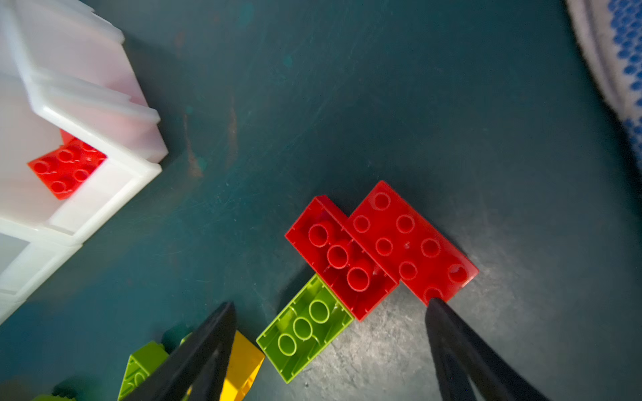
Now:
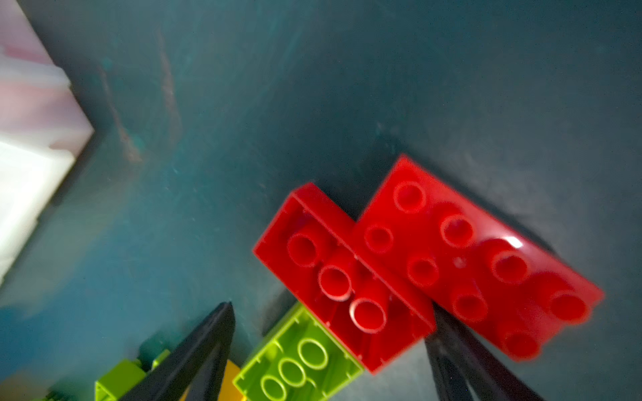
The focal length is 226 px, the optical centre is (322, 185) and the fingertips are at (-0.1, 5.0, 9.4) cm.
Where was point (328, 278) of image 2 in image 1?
[333, 254]
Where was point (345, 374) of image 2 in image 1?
[341, 324]
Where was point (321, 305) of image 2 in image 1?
[328, 274]
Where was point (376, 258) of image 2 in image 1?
[360, 236]
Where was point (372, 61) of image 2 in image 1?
[366, 125]
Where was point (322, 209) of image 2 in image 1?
[332, 209]
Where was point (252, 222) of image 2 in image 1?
[279, 223]
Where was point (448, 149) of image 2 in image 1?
[409, 179]
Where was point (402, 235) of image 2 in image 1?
[375, 223]
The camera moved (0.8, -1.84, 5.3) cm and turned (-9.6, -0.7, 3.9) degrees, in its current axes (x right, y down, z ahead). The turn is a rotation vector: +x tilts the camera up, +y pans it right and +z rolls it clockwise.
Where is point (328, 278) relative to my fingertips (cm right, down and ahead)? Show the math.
In image 1: (333, 254)
Lens distortion: small
Without the rotation = (333, 254) rotated by (9.6, 0.7, -3.9) degrees = (339, 213)
Disparity in y = 213 - 278 = -65 px
Pixels from centre = 213 - 185 = 28 px
Depth = (focal length * move down - pixels from centre * move ahead) / disparity = (226 * (-1.84) - 28 * 5.3) / (-65) = (-415.84 - 148.4) / (-65) = -564.24 / (-65) = 8.7 cm
Right of the camera: about 0.3 cm
Down from the camera: about 3.4 cm
From the fingertips = (right, down, depth) - fingertips = (0.3, 3.4, 8.7) - (-0.1, 5.0, 9.4) = (0.4, -1.6, -0.7) cm
Between the fingers? no
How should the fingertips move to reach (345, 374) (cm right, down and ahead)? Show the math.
In image 1: (341, 324)
Lens distortion: small
Without the rotation = (341, 324) rotated by (9.6, 0.7, -3.9) degrees = (350, 275)
Disparity in y = 275 - 374 = -99 px
Pixels from centre = 275 - 185 = 90 px
Depth = (focal length * move down - pixels from centre * move ahead) / disparity = (226 * (-1.84) - 90 * 5.3) / (-99) = (-415.84 - 477) / (-99) = -892.84 / (-99) = 9.0 cm
Right of the camera: about 0.9 cm
Down from the camera: about 7.1 cm
From the fingertips = (right, down, depth) - fingertips = (0.9, 7.1, 9.0) - (-0.1, 5.0, 9.4) = (1.0, 2.1, -0.4) cm
Between the fingers? maybe
